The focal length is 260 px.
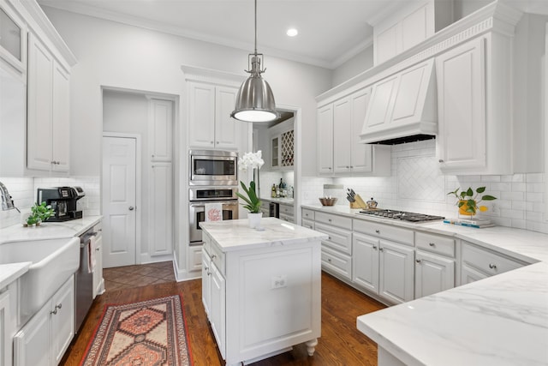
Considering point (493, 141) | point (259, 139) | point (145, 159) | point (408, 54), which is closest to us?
point (493, 141)

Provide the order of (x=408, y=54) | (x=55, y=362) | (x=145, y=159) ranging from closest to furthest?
1. (x=55, y=362)
2. (x=408, y=54)
3. (x=145, y=159)

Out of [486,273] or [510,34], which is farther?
[510,34]

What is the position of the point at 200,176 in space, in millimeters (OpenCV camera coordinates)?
(-979, -92, 3531)

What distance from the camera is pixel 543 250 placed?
1575 millimetres

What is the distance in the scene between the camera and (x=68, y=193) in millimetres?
2645

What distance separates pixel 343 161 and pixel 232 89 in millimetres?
1882

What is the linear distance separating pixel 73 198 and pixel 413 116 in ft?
11.5

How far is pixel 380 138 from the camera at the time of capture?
2.98 metres

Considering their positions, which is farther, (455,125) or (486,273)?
(455,125)

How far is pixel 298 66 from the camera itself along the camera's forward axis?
4277 millimetres

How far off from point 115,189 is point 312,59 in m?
3.70

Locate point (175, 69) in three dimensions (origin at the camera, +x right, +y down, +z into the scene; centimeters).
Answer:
(-131, -151, 349)

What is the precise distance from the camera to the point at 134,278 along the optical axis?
3.57m

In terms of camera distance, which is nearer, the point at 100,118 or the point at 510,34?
the point at 510,34

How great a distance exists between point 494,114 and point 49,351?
140 inches

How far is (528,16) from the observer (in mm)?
2131

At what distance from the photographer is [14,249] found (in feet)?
6.16

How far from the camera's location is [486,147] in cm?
213

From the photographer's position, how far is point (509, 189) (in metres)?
2.29

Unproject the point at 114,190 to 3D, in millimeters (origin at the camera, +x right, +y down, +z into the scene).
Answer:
(-2387, 115, 3945)

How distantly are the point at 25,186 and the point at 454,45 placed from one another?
4279 mm

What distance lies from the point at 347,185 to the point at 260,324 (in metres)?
2.92
